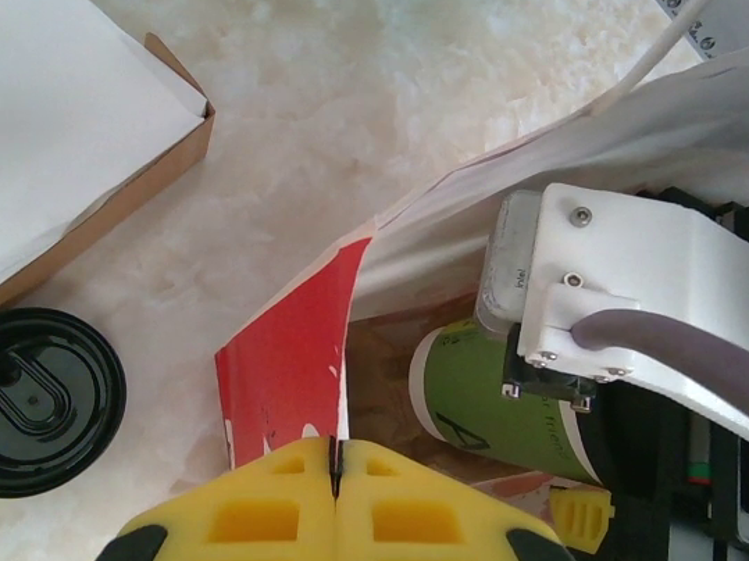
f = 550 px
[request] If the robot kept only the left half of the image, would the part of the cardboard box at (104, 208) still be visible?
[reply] yes
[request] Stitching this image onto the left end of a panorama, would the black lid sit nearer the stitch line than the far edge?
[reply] no
